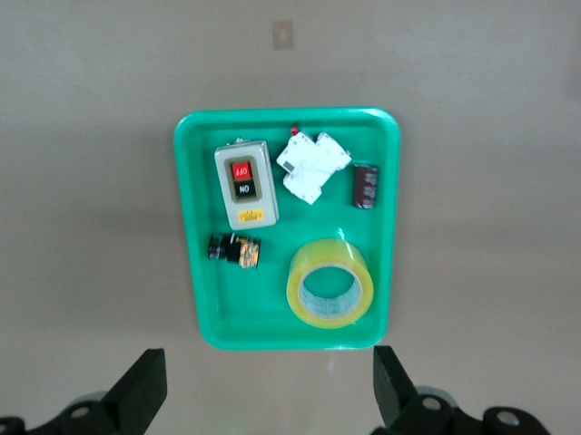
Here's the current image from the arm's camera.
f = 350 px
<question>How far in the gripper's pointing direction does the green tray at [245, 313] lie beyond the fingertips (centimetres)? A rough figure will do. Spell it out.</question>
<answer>thirty-five centimetres</answer>
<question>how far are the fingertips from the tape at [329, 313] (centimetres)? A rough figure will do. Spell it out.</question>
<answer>thirty-two centimetres</answer>
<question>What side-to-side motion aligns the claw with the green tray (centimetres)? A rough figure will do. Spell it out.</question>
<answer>left: six centimetres</answer>
